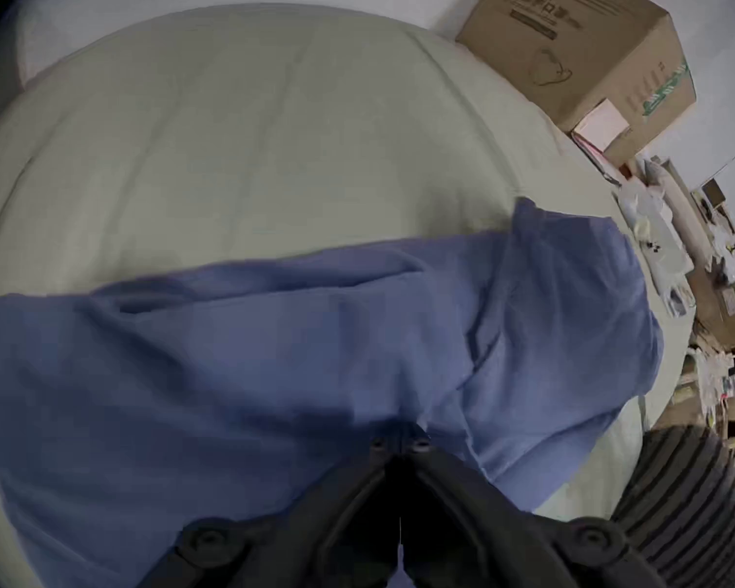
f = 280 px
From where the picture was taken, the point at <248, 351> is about 4 inches away.
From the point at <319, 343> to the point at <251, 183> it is 4 inches.
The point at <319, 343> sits 4 inches from the camera.
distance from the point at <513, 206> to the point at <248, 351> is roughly 9 inches
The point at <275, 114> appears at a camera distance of 7 inches.
